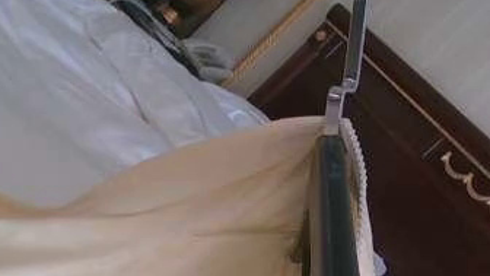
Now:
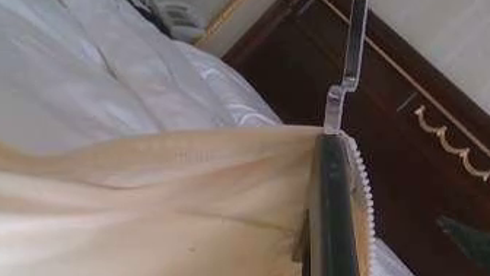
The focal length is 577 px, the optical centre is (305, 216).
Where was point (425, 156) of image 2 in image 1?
[450, 203]
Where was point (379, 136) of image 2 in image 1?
[405, 181]
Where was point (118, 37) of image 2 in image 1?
[151, 80]
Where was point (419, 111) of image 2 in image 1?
[445, 157]
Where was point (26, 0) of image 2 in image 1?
[64, 44]
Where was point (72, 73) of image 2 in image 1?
[106, 119]
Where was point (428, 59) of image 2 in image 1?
[454, 105]
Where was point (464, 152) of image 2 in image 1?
out of view
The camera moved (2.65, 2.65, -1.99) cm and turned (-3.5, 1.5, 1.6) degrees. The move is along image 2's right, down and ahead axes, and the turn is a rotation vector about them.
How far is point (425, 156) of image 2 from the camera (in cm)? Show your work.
Match in image 1: (450, 203)
Lens distortion: small
Without the rotation = (450, 203) rotated by (3.5, -1.5, -1.6) degrees = (434, 164)
Parallax in x = 434 − 425 = 9 px, too small to triangulate
Estimated depth ≈ 194.3 cm
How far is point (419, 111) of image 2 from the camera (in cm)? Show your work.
Match in image 1: (445, 157)
Lens distortion: small
Without the rotation = (445, 157) rotated by (3.5, -1.5, -1.6) degrees = (428, 118)
Parallax in x = 428 − 419 = 9 px, too small to triangulate
Estimated depth ≈ 198.2 cm
